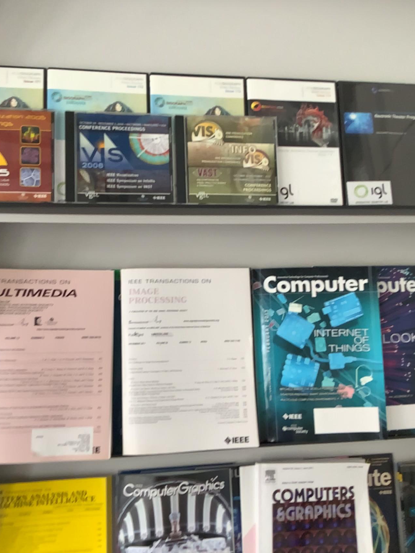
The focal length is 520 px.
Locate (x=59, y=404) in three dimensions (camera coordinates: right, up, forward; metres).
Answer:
(-0.22, -0.19, 0.76)

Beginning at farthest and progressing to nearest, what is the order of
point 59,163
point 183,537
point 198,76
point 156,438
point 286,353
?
1. point 183,537
2. point 286,353
3. point 156,438
4. point 198,76
5. point 59,163

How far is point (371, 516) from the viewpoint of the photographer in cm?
97

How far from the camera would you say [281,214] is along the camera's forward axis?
74cm

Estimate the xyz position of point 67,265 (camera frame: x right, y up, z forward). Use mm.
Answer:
(-222, 17, 814)

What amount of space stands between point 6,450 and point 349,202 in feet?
1.97

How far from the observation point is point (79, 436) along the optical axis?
2.48 feet

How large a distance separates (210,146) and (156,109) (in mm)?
89

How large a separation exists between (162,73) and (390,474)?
0.83 m

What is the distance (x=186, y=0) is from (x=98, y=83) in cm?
19

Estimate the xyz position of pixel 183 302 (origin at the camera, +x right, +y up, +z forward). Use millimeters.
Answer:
(-37, -40, 805)

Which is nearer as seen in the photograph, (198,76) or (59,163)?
(59,163)

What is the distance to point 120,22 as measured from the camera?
723 mm

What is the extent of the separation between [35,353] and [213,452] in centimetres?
37

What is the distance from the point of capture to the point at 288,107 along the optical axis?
28.8 inches

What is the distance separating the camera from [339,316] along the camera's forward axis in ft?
2.76

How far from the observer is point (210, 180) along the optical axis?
2.27 feet

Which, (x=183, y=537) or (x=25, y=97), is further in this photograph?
(x=183, y=537)

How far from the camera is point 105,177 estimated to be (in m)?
0.67

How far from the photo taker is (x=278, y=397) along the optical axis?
0.83 meters

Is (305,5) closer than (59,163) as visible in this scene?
No

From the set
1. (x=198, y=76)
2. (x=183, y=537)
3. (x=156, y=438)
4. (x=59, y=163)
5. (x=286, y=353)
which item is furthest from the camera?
(x=183, y=537)

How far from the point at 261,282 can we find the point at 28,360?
0.38 meters
